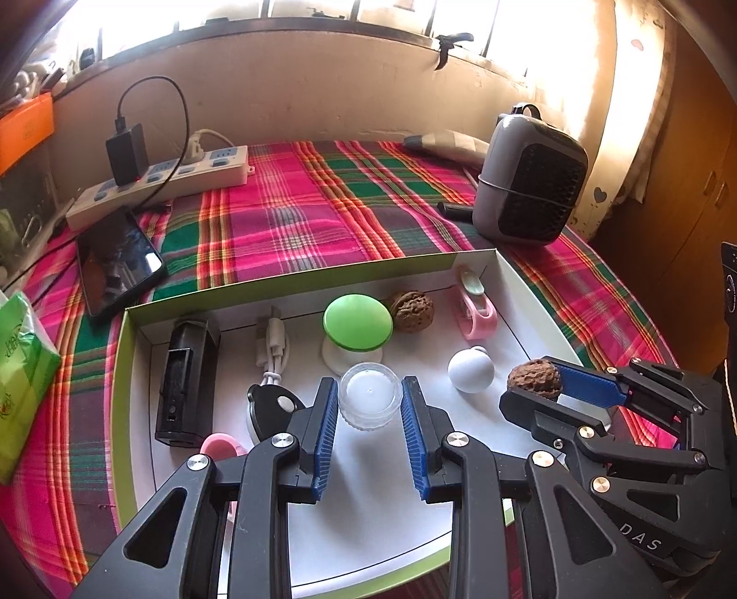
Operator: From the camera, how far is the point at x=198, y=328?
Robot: Looks like 12.7 centimetres.
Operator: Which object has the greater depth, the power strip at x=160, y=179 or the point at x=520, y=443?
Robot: the power strip at x=160, y=179
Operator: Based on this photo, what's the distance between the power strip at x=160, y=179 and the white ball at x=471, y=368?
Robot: Best guess: 34.2 centimetres.
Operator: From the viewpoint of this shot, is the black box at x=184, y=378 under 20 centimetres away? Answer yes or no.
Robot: Yes.
